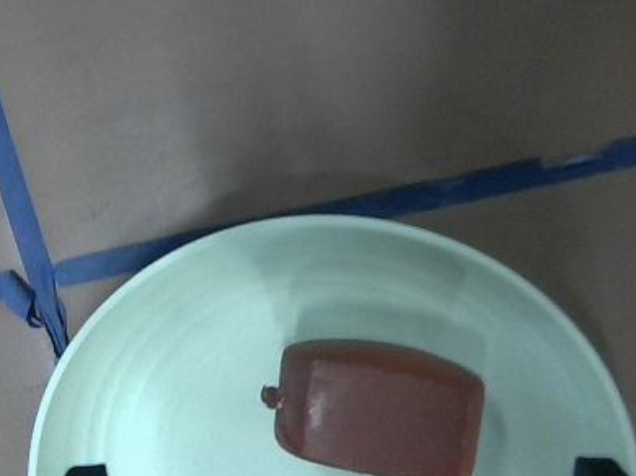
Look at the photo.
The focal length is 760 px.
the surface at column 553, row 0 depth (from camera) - 9 inches.
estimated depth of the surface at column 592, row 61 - 10 inches.
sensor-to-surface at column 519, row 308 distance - 9 inches.
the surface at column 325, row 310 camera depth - 10 inches.
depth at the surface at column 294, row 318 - 10 inches.
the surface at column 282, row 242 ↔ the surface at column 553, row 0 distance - 5 inches.
